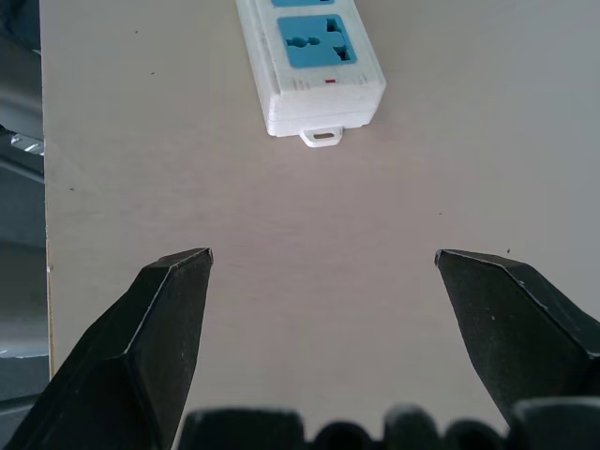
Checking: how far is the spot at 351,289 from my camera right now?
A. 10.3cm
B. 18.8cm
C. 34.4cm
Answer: B. 18.8cm
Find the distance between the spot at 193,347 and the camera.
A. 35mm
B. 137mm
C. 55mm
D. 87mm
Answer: D. 87mm
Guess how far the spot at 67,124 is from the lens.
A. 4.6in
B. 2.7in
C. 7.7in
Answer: C. 7.7in
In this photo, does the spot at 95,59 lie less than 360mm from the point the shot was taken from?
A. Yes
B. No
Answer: A. Yes
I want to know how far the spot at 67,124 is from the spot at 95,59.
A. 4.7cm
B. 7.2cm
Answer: A. 4.7cm
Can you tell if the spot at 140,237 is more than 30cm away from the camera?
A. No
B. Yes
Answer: A. No
